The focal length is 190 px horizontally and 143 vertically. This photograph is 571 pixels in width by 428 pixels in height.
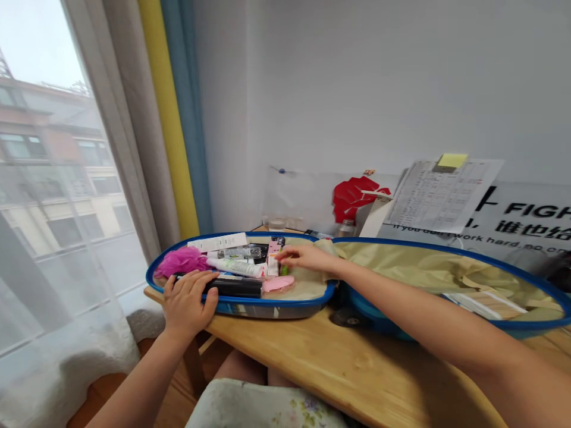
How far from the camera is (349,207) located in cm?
78.8

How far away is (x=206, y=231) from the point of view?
0.855 meters

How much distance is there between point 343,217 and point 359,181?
0.645ft

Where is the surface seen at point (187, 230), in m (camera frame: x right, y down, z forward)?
(-0.405, 0.090, 0.741)

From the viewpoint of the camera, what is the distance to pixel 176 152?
23.45 inches

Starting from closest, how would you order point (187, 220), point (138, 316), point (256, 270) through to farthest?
point (256, 270) < point (187, 220) < point (138, 316)

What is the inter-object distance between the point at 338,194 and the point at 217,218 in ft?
1.858

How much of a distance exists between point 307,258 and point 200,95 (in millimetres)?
792

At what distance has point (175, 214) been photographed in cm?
67.7

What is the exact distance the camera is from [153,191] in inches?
23.48

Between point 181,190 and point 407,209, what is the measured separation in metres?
0.822

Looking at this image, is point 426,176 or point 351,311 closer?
point 351,311

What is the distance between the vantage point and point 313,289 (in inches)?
14.30

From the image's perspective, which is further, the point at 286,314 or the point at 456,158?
the point at 456,158

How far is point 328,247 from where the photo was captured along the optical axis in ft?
1.632

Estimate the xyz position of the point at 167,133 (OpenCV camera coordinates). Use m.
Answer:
(-0.362, -0.329, 0.553)

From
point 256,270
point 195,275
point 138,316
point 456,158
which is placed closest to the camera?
point 195,275

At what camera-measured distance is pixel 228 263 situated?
1.419 ft

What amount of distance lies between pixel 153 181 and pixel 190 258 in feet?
1.271

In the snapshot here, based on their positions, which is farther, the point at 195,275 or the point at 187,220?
the point at 187,220

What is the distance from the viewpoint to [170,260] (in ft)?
1.332

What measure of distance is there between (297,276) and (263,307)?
0.427 ft

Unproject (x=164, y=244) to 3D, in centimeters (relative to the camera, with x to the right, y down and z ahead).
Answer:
(-48.3, 16.0, 70.2)
